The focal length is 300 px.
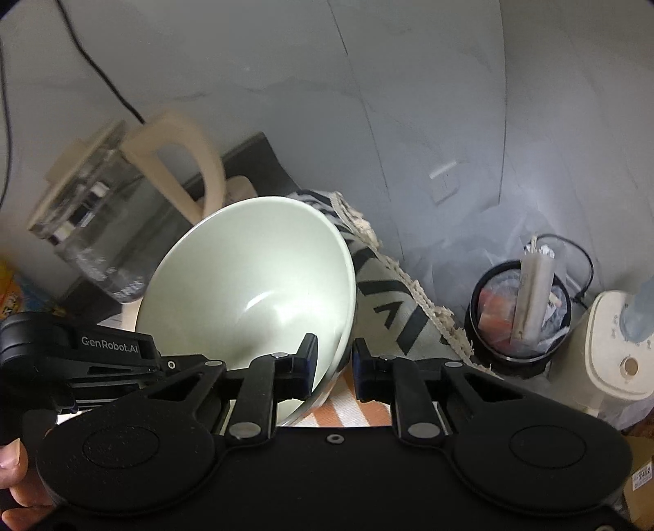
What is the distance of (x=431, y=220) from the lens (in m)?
0.719

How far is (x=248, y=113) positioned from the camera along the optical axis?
1.184ft

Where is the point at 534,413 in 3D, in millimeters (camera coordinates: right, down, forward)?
(46, 33, 53)

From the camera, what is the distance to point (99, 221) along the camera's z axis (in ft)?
0.643

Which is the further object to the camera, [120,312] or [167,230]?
[120,312]

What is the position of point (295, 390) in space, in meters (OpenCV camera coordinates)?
(-0.013, 0.040, 0.094)

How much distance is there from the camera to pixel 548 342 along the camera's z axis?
1.485 ft

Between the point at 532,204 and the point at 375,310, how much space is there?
2.387ft

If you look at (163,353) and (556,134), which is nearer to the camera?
(163,353)

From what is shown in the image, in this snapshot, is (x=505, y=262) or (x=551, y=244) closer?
(x=505, y=262)

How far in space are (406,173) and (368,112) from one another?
17.0 centimetres

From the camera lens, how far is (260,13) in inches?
10.59

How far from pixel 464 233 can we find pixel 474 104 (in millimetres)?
341

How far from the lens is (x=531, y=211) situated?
2.272 ft

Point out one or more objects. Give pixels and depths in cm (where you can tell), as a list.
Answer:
- cream appliance [617,351]
- black bin [519,315]: 50.1 cm

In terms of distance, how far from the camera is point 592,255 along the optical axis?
1.869 feet

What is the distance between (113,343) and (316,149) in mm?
416

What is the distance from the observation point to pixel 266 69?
0.329 m
